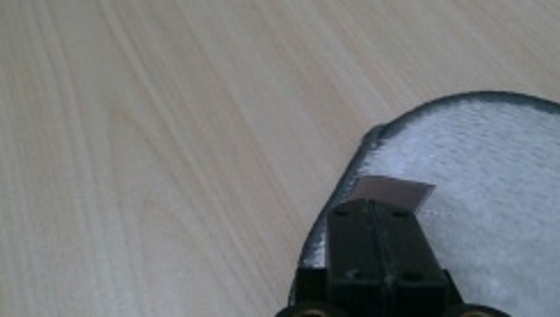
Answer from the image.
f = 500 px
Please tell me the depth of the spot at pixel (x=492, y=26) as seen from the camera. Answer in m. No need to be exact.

~0.16 m

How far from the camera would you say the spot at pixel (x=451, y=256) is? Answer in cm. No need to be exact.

~12 cm

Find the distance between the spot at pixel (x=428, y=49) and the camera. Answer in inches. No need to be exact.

~6 in

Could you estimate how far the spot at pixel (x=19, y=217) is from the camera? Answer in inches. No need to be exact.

~6 in

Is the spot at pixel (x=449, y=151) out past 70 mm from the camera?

yes

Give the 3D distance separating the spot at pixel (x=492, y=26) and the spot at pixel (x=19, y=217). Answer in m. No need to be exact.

~0.16 m

